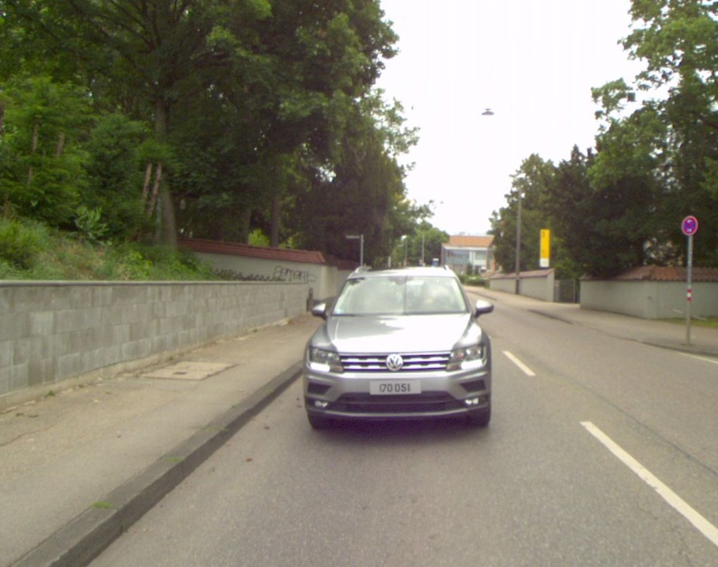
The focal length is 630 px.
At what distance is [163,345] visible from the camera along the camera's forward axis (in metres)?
10.0

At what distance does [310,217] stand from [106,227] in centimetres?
1382

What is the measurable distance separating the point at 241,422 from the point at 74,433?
1.57 meters

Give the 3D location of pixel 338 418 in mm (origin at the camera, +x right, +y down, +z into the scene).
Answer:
(-150, 1204, 5616)

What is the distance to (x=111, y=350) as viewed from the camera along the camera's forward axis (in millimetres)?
8370

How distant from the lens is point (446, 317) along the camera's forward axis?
7.73 m

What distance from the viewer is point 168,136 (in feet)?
66.0

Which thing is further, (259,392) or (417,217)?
(417,217)

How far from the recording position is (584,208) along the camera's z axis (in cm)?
2551

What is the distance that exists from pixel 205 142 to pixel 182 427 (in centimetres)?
1494

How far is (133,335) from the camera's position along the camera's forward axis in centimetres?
885

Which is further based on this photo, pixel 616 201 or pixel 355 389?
pixel 616 201

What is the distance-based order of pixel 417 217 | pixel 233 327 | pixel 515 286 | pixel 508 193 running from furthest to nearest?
pixel 508 193, pixel 515 286, pixel 417 217, pixel 233 327

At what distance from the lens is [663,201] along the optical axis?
87.5ft

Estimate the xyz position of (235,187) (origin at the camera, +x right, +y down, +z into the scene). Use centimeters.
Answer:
(-366, -292, 1955)

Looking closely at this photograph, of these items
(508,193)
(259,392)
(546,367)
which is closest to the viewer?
(259,392)

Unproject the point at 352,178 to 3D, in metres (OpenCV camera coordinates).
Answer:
(-0.11, -4.66, 28.10)

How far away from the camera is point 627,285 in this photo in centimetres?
2465

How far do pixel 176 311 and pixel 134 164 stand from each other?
16.0ft

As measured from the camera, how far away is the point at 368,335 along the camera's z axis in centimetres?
628

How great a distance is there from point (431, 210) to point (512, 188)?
25159 millimetres

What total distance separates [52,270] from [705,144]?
26.0 m

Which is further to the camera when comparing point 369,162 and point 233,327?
point 369,162
